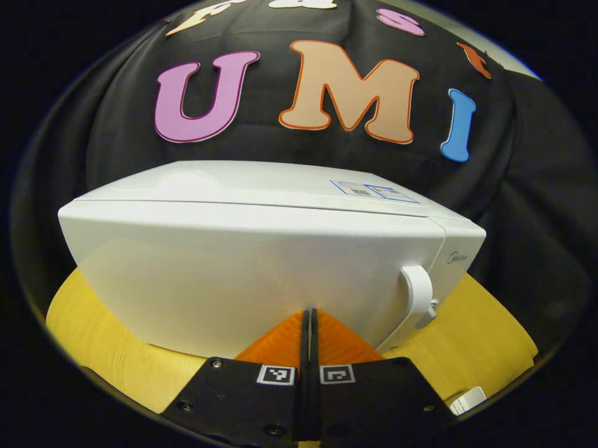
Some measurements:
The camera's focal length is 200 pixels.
(1) I'd like the distance from the camera to the surface at (x=242, y=287). (in inches)
Solution: The depth is 4.4 inches.
(2) Identify whichever of the surface at (x=453, y=155) and the surface at (x=285, y=332) lies farther from the camera.
Solution: The surface at (x=453, y=155) is farther.
(3) From where this photo was taken, how far away is the surface at (x=196, y=226)? (in inches)
Solution: The camera is 3.6 inches from the surface at (x=196, y=226).
